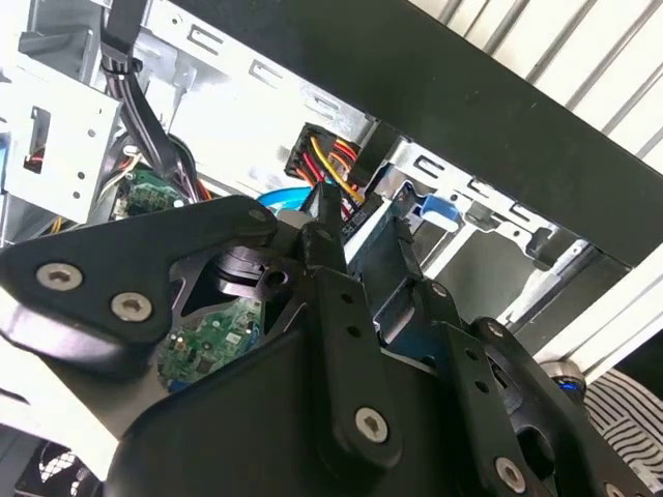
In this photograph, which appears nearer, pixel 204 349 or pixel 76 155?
pixel 76 155

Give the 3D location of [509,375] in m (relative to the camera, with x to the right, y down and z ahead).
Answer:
(0.046, 0.033, 0.105)

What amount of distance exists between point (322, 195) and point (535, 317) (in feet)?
0.39

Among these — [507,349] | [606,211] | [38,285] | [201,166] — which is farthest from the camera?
[201,166]

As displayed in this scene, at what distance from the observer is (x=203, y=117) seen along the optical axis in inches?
12.43

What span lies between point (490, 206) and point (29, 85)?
0.18 meters

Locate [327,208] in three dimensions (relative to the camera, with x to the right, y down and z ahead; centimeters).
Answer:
(-0.1, -1.3, 14.0)

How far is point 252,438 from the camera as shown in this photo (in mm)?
61

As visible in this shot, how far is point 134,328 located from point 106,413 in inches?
0.50

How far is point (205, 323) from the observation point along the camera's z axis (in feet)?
1.33

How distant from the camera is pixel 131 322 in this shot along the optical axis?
0.212 ft

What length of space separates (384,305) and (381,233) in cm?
3.3

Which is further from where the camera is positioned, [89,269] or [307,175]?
[307,175]

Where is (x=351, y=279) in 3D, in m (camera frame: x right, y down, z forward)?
(0.005, 0.008, 0.098)

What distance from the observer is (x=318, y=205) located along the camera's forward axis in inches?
5.69

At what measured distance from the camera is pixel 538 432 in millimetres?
95

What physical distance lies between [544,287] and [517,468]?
13.9cm

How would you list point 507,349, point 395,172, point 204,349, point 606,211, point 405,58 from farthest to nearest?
point 204,349, point 395,172, point 606,211, point 405,58, point 507,349

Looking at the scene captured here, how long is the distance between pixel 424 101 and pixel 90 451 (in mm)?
132

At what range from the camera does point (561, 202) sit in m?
0.16

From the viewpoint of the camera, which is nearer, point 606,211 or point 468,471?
point 468,471

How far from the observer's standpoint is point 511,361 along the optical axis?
10.7 cm

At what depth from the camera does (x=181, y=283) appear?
88 mm
